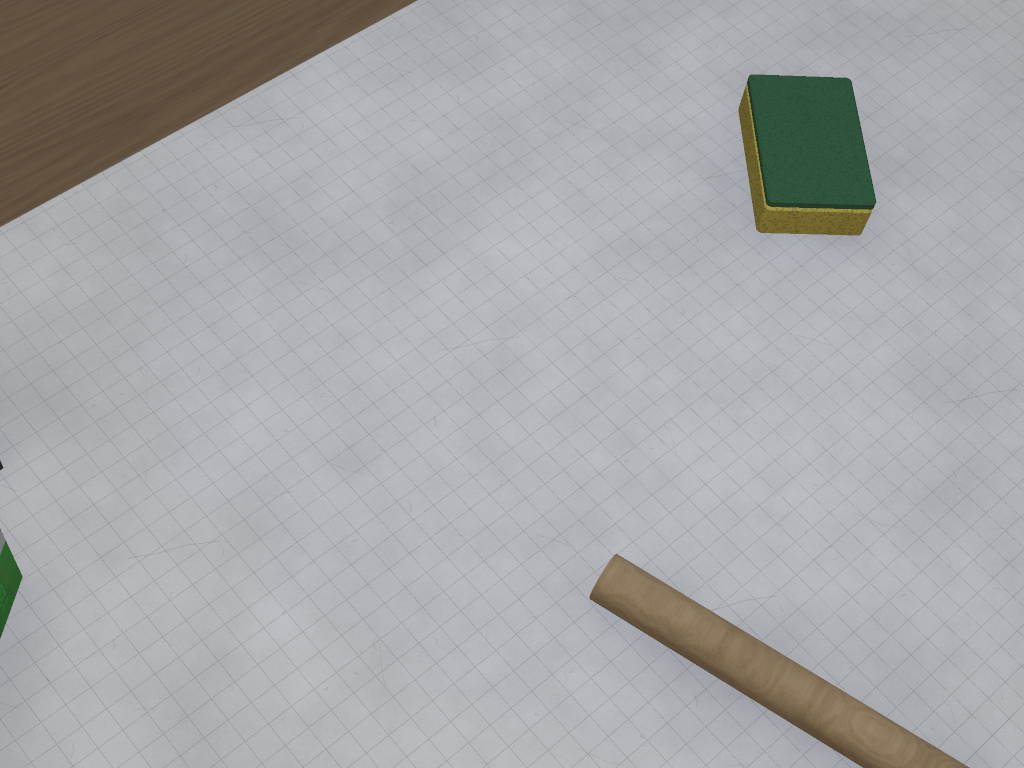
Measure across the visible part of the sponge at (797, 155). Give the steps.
Actual size ≈ 6.6 cm
Endpoints: (746, 163), (864, 146)
Size in pixels = √((864 - 746)² + (163 - 146)²) = 119 px
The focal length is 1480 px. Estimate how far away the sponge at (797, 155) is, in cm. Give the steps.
Depth = focal length × actual size / size in pixels = 1480 × 6.6 / 119 = 82.1 cm
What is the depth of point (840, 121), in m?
0.846
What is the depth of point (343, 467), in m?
0.736
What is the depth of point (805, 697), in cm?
66.8
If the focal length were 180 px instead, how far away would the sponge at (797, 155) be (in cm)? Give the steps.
Depth = focal length × actual size / size in pixels = 180 × 6.6 / 119 = 10.0 cm
